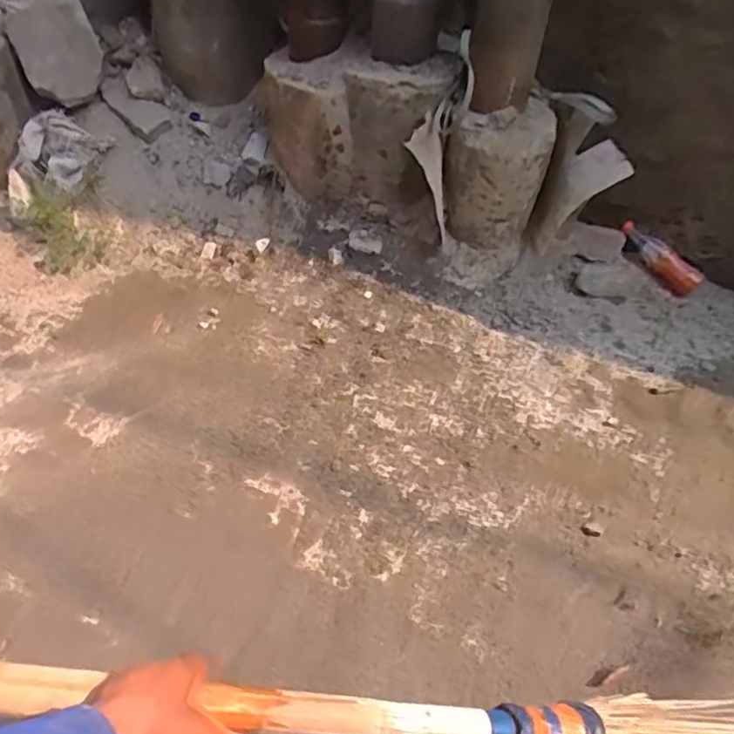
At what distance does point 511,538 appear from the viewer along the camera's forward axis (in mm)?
986

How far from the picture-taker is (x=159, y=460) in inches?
40.76

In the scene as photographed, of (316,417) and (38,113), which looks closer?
(316,417)

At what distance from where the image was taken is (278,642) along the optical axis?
854 mm

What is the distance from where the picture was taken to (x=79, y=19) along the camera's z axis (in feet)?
4.711

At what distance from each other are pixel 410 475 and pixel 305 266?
61.2cm

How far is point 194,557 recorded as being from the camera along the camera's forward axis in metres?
0.919

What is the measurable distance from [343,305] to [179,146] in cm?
61.3

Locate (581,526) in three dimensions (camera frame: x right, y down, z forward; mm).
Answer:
(346, 263, 1014)

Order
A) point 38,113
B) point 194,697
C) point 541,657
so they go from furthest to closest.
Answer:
point 38,113 → point 541,657 → point 194,697

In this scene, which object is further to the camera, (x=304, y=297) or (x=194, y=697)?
(x=304, y=297)

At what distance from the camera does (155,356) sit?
47.76 inches

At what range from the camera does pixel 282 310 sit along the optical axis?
4.457ft

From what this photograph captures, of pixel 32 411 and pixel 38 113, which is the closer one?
pixel 32 411

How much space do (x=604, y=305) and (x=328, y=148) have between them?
721 mm

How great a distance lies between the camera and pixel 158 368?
118.8cm

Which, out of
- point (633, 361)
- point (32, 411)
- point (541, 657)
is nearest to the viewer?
point (541, 657)

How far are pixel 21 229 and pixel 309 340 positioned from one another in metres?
0.812

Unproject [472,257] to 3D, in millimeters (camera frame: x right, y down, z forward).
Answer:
(232, -243, 1420)

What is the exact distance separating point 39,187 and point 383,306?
0.899 meters

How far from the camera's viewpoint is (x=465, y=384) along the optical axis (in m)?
1.243

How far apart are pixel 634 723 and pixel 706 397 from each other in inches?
32.28

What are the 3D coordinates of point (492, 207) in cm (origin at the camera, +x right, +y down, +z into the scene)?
(26.2, -33.8, 135.4)
